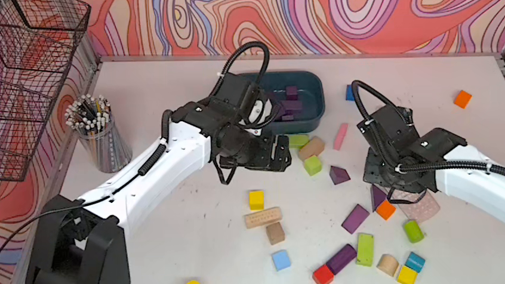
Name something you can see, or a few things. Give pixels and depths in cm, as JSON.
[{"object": "purple triangular prism", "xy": [338, 175], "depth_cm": 96.5}, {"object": "purple long brick", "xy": [347, 253], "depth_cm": 86.1}, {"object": "purple brick", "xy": [358, 215], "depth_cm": 92.6}, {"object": "natural wood long block", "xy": [272, 215], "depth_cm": 92.1}, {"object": "yellow small cube", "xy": [407, 277], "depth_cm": 84.6}, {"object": "natural wood cylinder", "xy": [388, 263], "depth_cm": 86.1}]
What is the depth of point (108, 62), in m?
1.25
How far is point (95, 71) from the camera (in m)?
1.23
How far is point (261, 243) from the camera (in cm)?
89.8
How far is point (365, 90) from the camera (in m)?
0.76
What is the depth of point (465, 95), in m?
1.11
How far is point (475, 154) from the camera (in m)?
0.58
